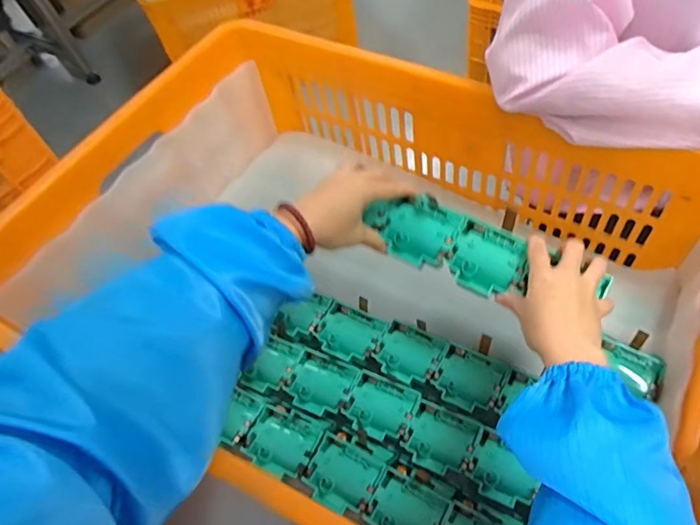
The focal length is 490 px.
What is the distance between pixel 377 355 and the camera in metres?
0.553

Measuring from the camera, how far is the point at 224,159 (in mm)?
723

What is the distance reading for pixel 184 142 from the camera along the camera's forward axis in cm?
66.2

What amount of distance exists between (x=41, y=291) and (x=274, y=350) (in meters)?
0.250

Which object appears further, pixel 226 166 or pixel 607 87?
pixel 226 166

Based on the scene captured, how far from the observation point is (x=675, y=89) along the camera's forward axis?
0.409 meters

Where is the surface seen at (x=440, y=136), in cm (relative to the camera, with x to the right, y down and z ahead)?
(11.6, -15.6, 62.2)

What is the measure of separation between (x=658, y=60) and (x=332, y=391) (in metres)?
0.459

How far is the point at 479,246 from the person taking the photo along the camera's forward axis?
46.2 cm

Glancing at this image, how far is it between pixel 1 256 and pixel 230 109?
31.5 centimetres

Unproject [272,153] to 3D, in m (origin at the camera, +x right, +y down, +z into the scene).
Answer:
(-0.111, -0.161, 0.780)

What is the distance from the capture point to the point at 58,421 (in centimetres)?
29.1

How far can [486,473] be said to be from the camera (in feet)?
1.530

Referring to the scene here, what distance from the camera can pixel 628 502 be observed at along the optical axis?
0.228 metres

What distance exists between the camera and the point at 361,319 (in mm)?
587

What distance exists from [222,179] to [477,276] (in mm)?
426

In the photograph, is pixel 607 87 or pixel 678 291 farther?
pixel 678 291

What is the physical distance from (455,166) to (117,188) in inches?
15.78

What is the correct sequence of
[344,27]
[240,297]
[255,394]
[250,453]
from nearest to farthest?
1. [240,297]
2. [250,453]
3. [255,394]
4. [344,27]

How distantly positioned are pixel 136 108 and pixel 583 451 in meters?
0.574

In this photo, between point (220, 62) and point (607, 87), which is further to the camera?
point (220, 62)

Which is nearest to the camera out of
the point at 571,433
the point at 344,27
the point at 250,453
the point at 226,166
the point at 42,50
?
the point at 571,433

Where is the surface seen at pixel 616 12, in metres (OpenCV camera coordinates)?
(0.251, -0.233, 0.451)
